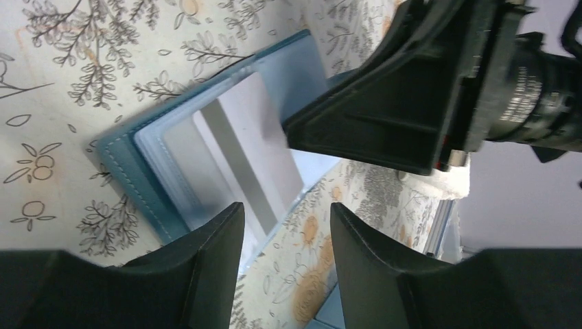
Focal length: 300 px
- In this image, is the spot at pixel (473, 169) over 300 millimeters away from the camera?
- yes
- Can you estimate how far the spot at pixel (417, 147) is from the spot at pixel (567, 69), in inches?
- Looks like 3.8 inches.
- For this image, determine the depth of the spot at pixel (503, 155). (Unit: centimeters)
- Somewhere near 55.2 centimeters.
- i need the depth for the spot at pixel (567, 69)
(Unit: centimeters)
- It's 16.4 centimeters away.
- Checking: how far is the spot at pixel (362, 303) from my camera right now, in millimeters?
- It's roughly 83 millimeters from the lens.
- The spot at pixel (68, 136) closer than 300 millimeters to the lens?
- yes
